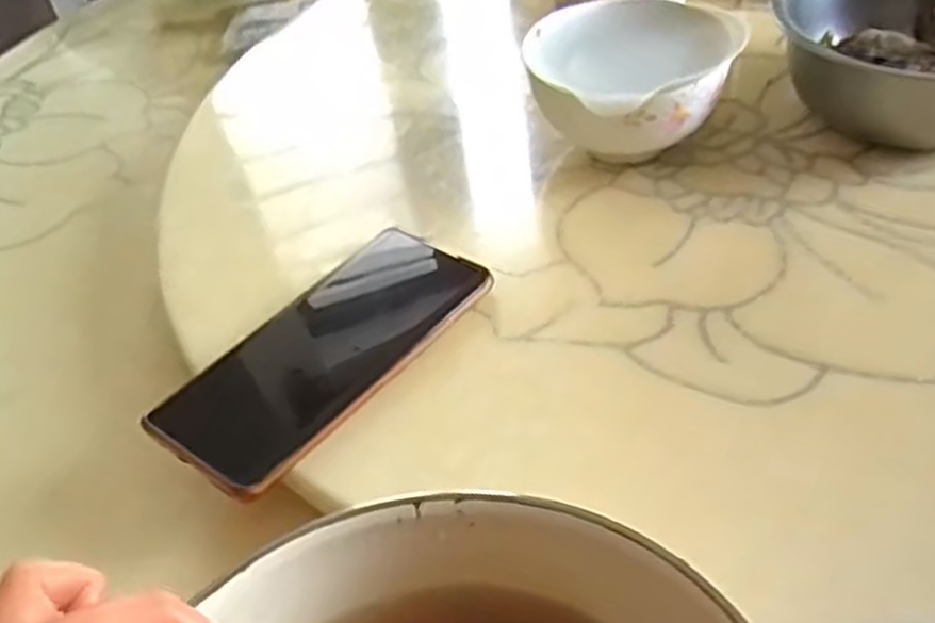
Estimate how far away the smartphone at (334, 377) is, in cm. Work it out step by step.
Edges: (190, 465), (455, 255)
Physical span across the view ≈ 15.7 cm
Apparent span = √((455 - 190)² + (465 - 255)²) = 338 px
Focal length ≈ 830 px
Distance = focal length · physical span / apparent span = 830 · 15.7 / 338 = 38.6 cm
